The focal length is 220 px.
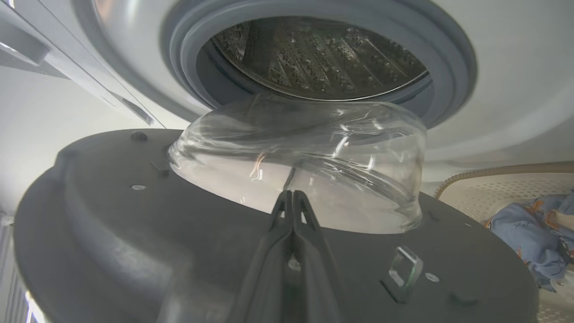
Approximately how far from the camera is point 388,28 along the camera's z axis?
127mm

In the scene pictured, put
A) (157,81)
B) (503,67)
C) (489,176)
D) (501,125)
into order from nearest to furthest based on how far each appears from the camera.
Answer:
(503,67) < (501,125) < (157,81) < (489,176)

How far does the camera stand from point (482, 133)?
0.241 metres

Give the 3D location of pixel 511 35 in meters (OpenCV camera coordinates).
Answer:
(0.118, -0.065, 0.110)

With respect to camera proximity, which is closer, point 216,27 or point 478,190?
point 216,27

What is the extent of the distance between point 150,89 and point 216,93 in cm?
10.1

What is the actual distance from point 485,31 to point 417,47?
0.109 ft

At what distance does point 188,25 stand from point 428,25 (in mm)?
158

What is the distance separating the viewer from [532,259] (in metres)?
0.294

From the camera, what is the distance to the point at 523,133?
211 millimetres

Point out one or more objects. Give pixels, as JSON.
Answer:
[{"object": "washing machine door", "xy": [134, 233]}]

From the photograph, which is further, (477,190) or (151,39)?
(477,190)

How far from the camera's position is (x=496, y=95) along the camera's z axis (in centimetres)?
16.7

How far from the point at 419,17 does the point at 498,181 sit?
368 mm

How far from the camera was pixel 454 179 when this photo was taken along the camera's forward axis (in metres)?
0.424

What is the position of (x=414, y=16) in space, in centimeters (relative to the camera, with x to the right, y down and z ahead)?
(6.8, -7.7, 11.6)

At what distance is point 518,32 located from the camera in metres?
0.107

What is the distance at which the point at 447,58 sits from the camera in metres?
0.139
